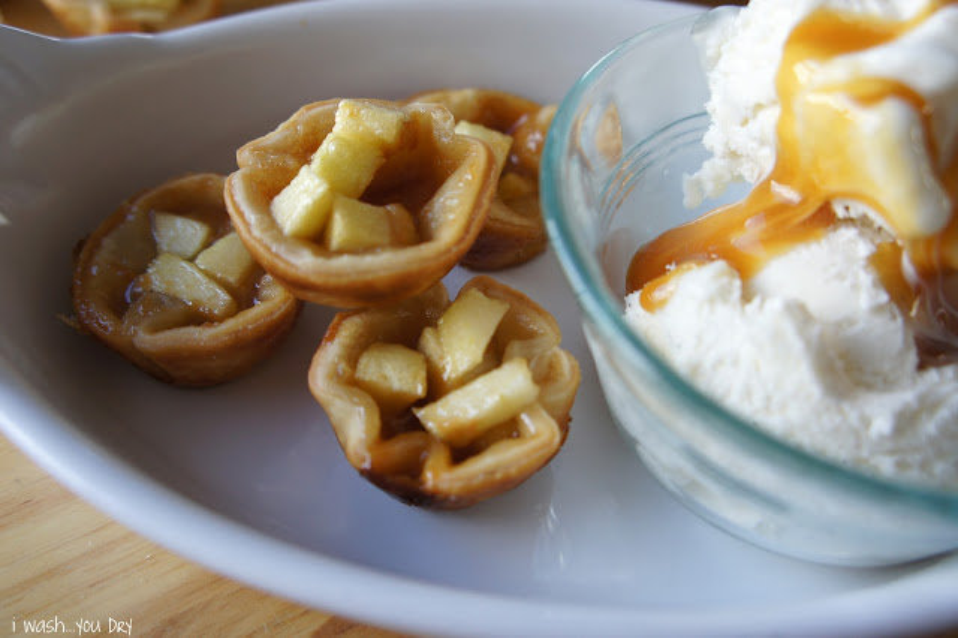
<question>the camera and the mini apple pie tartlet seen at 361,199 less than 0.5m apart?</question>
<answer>yep</answer>
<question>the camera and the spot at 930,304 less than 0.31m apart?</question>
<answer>yep</answer>
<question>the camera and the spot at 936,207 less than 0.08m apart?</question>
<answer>nope</answer>
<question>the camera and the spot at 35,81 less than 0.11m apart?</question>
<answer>nope</answer>
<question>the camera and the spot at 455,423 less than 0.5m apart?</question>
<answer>yep</answer>
